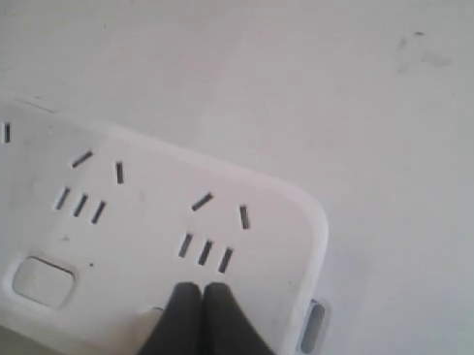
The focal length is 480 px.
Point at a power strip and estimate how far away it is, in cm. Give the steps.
Location: (52, 225)
Edge pixels: (54, 347), (124, 129)
Span in the image = sqrt((124 - 54)^2 + (347 - 129)^2) = 229 px
Real span: about 6.3 cm
Distance from the camera = focal length * real span / span in the image = 480 * 6.3 / 229 = 13.2 cm
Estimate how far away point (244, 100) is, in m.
0.176
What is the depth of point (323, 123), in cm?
17.3
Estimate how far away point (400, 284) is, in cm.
15.1
